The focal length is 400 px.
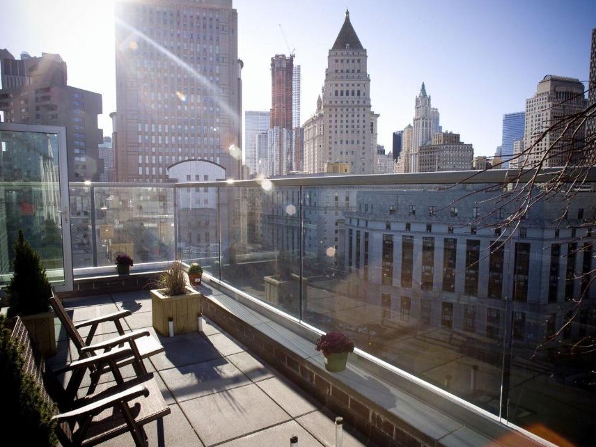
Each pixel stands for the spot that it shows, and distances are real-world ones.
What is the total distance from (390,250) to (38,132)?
198 inches

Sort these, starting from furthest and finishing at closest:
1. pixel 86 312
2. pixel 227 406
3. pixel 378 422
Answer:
pixel 86 312 → pixel 227 406 → pixel 378 422

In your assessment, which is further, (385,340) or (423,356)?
(385,340)

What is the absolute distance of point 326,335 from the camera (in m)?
2.93

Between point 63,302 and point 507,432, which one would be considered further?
point 63,302

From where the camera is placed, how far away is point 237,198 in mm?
5236

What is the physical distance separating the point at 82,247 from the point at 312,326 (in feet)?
15.1

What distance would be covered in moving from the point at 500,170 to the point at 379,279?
1452mm

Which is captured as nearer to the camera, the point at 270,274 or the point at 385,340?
the point at 385,340

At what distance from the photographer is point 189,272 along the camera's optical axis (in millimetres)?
5909

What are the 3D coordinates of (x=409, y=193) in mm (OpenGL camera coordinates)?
(740, 202, -2636)

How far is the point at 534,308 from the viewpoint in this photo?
1.99m

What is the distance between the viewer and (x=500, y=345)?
84.5 inches

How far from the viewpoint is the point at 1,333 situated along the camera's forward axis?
152cm

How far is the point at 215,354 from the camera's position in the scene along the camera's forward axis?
13.0 feet

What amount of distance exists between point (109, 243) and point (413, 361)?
597 cm

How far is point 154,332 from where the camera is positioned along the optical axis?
15.0 feet

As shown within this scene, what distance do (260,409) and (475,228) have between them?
2.02 m

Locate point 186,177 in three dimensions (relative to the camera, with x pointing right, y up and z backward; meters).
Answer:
(-15.79, 6.58, -56.80)

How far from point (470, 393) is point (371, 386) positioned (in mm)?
685

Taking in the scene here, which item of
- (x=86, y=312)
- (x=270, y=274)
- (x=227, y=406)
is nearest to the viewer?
(x=227, y=406)

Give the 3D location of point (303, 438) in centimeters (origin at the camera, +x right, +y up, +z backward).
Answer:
(4, -141, -259)

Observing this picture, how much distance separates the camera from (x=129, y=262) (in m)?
6.42
